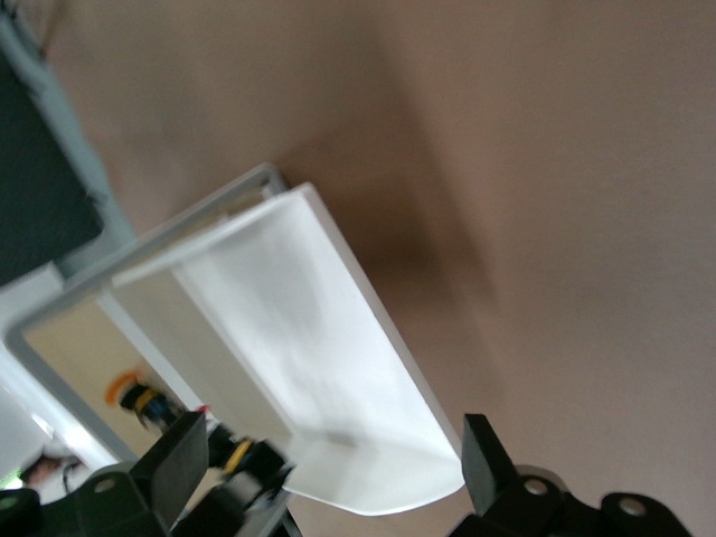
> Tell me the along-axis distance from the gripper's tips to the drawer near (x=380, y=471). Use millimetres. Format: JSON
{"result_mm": 204}
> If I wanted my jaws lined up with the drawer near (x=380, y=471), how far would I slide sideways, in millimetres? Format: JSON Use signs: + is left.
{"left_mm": -27}
